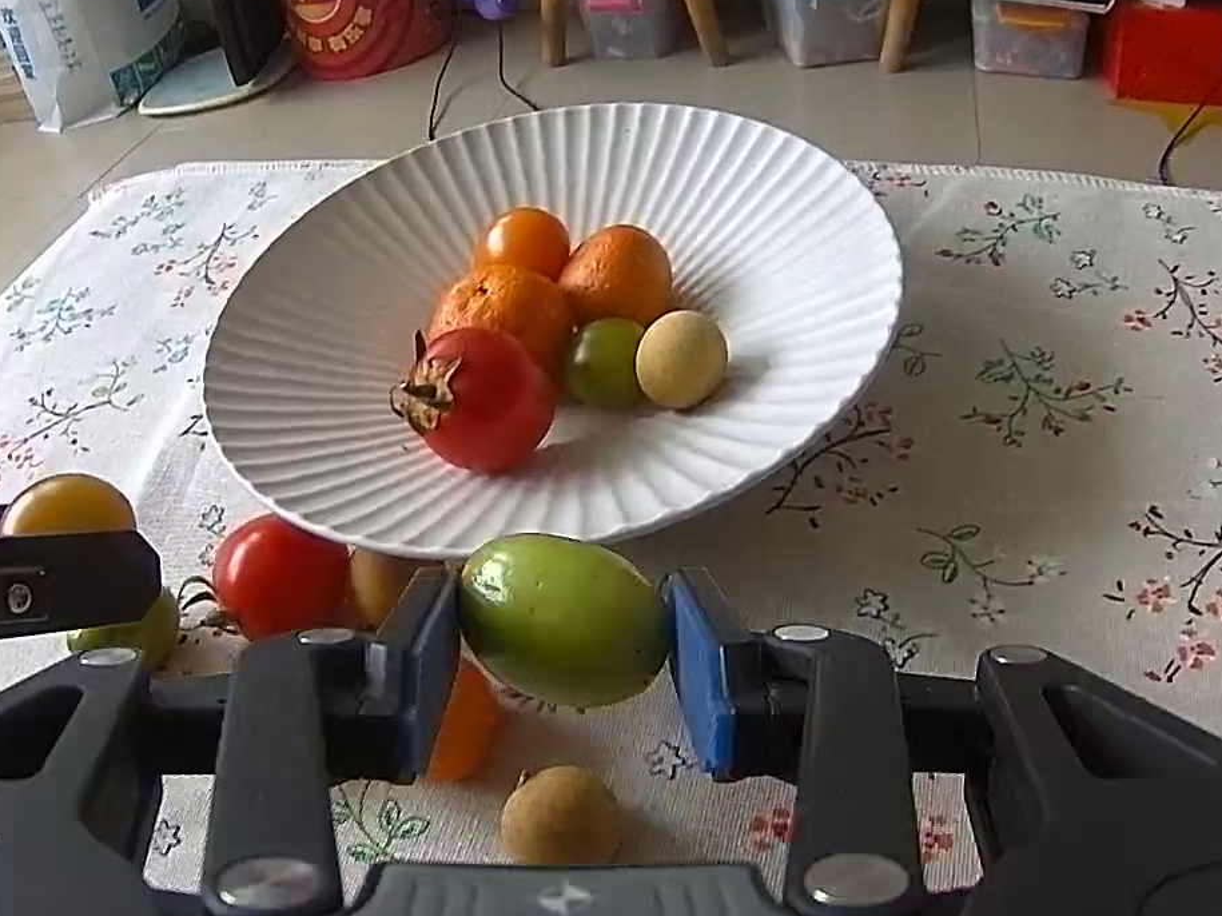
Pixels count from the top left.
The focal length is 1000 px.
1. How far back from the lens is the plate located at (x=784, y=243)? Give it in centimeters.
30.7 cm
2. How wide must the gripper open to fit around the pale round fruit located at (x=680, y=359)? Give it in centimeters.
2.6 cm
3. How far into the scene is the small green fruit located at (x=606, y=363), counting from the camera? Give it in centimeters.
28.5 cm
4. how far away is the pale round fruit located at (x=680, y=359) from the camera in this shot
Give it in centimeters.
26.8 cm
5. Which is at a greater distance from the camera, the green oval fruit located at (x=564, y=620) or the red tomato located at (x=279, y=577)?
the red tomato
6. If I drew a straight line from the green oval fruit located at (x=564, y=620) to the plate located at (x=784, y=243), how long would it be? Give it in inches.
7.9 in
